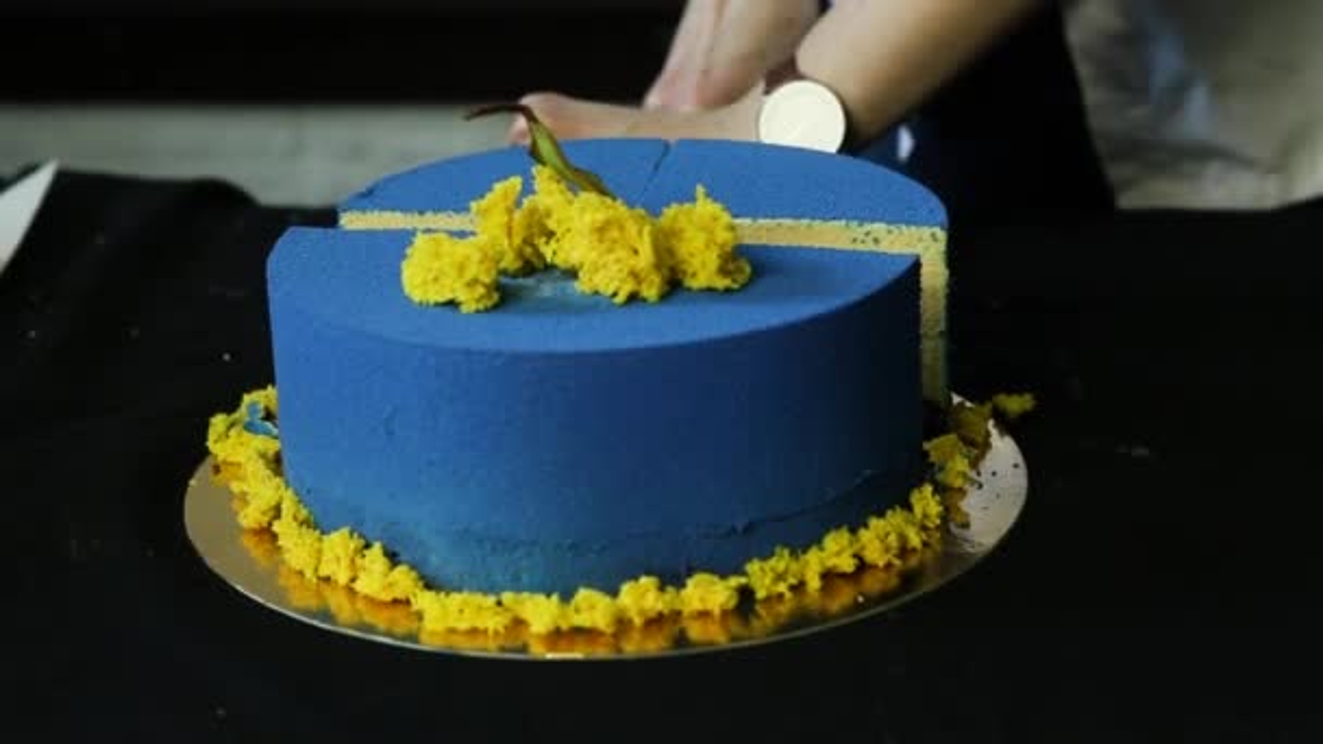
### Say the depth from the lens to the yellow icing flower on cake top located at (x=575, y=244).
roughly 92.3 centimetres

